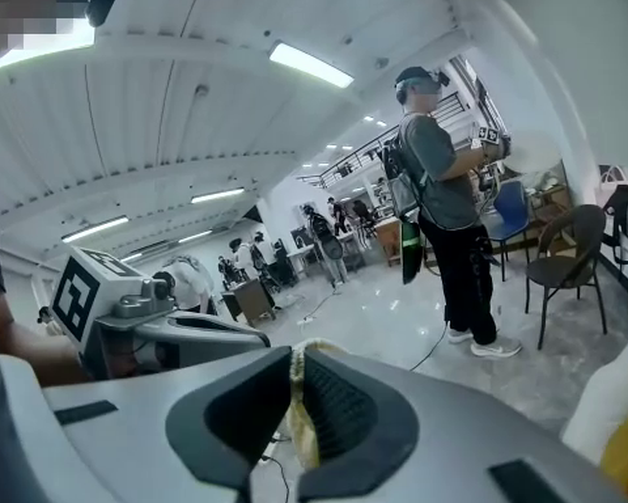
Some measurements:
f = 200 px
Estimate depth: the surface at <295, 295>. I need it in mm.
4063 millimeters

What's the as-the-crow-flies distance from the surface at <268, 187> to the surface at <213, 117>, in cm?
264.4 centimeters

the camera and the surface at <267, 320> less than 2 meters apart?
No

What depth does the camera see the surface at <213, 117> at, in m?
2.103 meters

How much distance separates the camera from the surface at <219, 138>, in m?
2.579 meters

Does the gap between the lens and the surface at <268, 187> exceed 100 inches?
Yes

